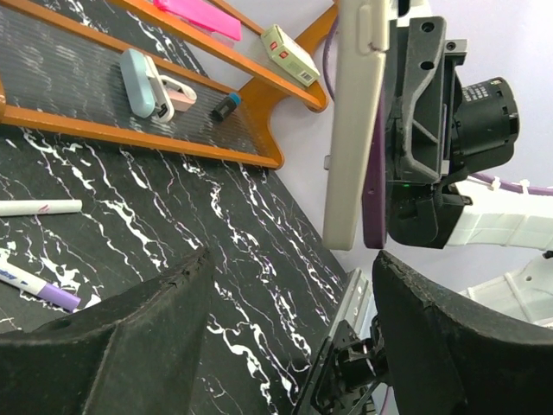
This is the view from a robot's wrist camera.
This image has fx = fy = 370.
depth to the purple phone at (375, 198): 13 cm
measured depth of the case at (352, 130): 11 cm
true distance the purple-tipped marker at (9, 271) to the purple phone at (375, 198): 29 cm
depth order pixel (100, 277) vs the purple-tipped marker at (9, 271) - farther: pixel (100, 277)
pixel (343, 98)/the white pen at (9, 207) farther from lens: the white pen at (9, 207)
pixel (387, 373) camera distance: 51 cm
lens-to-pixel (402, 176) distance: 19 cm
